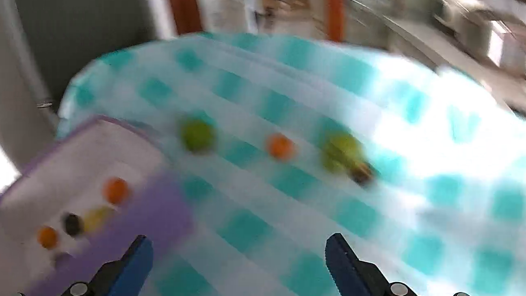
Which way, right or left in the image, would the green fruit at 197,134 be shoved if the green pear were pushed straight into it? Left
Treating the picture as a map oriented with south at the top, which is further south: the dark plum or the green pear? The green pear
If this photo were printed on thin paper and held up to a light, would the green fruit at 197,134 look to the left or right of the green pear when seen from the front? Left
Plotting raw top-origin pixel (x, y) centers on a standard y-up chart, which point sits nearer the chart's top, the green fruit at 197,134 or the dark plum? The dark plum
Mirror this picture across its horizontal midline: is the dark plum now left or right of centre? Left
